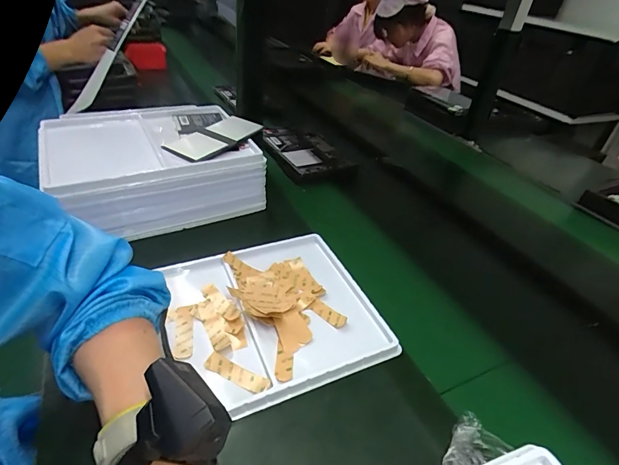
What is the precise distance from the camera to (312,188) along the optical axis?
779 mm

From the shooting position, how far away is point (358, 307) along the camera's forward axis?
498mm

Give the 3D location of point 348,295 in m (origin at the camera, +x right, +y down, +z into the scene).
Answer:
(0.055, 0.088, 0.517)

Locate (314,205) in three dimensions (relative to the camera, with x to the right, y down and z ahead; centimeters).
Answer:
(1.0, -5.5, 74.4)

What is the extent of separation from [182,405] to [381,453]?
23.8 centimetres

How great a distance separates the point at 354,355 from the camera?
437 mm

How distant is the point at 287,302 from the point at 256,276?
6.0cm

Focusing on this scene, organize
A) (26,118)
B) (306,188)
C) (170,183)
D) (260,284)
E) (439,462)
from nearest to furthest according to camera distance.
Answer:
(439,462)
(260,284)
(170,183)
(306,188)
(26,118)

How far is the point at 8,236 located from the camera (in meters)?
0.277

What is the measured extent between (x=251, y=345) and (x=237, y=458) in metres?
0.122

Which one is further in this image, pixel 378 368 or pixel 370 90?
pixel 370 90

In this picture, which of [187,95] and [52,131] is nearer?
[52,131]

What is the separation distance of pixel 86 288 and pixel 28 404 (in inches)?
9.73

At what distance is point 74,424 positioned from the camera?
1.315ft

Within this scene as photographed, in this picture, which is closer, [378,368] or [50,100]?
[378,368]

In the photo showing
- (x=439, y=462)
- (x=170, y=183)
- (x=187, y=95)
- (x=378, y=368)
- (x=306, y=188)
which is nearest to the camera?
(x=439, y=462)

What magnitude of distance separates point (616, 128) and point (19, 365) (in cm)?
245.8

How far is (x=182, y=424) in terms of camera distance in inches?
8.69

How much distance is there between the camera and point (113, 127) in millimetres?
678

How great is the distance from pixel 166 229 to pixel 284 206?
0.224 m

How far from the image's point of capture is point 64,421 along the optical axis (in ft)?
1.314

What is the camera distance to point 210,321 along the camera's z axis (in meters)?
0.467

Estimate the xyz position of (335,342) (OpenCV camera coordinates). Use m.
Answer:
(0.032, 0.136, 0.458)
